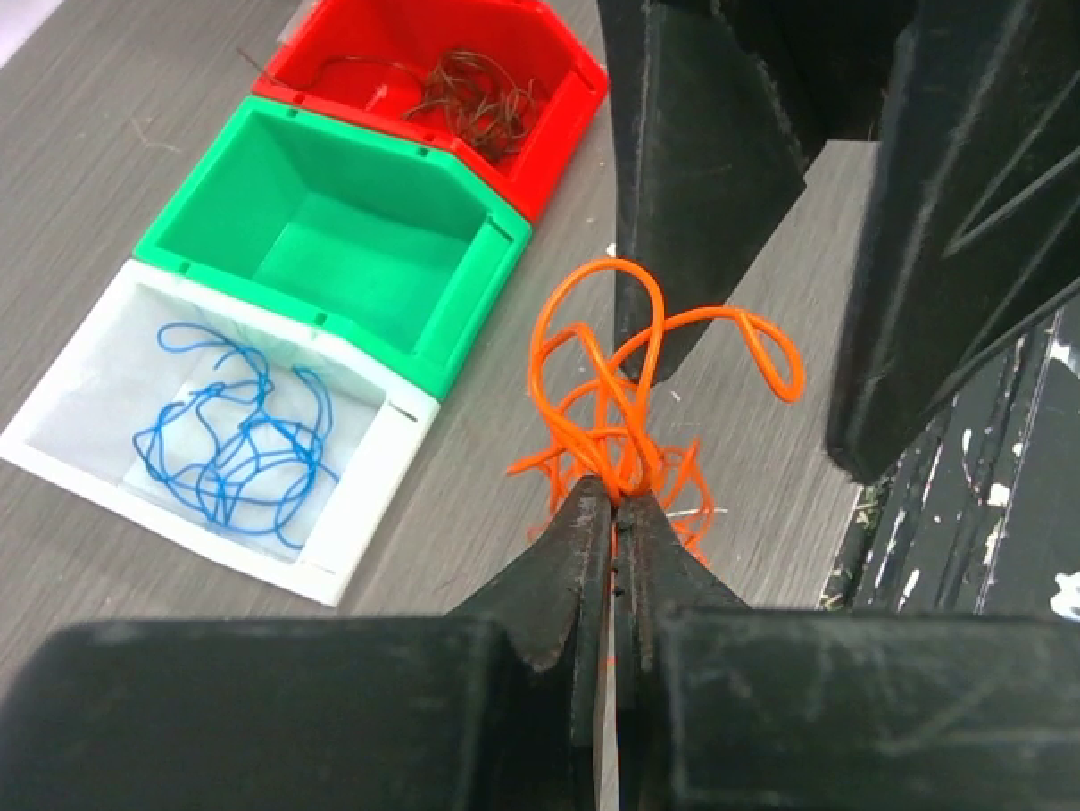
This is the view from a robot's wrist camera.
**Judging by the image, how wide do you think the white bin @ x=113, y=379 is in mm? Number only.**
118

**Please estimate how far the red bin @ x=397, y=18 lies from the white bin @ x=113, y=379. Answer in mm. Number only.**
289

**What is the length of the white bin @ x=113, y=379 at its widest or tallest, whichever is longer in mm? Number only.**
187

**the red bin @ x=397, y=18 or the white bin @ x=113, y=379 nearer to camera**
white bin

